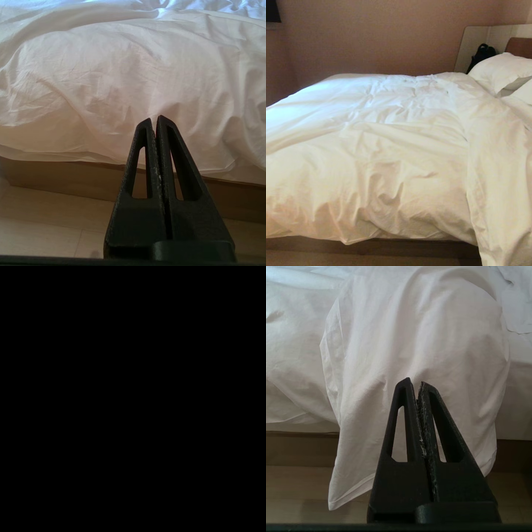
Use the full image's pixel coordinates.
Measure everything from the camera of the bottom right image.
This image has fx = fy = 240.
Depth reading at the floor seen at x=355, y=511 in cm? 81.4 cm
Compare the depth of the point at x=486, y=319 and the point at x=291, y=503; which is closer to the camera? the point at x=486, y=319
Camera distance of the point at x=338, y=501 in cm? 40.4 cm
